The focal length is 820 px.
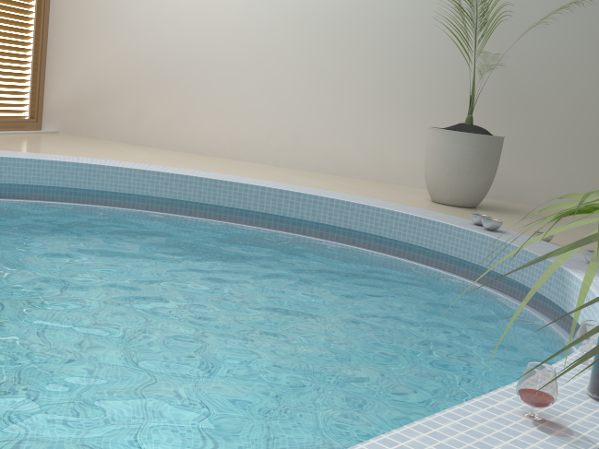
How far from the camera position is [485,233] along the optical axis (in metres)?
5.25

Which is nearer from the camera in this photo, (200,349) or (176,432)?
(176,432)

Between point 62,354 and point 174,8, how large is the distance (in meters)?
6.42

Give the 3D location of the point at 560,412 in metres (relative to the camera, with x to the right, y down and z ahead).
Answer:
(0.69, 0.50, 2.19)

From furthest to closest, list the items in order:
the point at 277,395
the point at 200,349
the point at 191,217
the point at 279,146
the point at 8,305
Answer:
the point at 279,146 > the point at 191,217 > the point at 8,305 > the point at 200,349 > the point at 277,395

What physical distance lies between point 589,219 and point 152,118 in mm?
8248

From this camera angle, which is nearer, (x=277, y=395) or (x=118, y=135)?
(x=277, y=395)

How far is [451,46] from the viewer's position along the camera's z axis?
26.5ft

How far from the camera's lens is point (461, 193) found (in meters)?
7.08

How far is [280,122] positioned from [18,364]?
602cm

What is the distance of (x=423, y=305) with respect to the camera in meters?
4.57

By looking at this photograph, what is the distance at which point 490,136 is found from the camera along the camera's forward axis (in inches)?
275

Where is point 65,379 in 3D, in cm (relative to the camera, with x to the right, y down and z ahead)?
(-82, 54, 282)

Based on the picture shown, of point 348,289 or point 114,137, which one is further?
point 114,137

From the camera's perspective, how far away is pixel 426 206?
22.8 feet

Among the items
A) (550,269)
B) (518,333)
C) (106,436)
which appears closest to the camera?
(550,269)

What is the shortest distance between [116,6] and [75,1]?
520 mm

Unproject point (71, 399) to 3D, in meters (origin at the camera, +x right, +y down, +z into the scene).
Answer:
(-0.75, 0.58, 2.66)

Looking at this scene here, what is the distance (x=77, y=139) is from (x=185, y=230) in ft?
11.8

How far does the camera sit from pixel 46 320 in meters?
3.44

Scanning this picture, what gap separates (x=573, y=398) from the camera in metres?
2.31

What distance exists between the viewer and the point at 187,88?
8.88 meters

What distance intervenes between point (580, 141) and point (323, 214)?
3108 millimetres
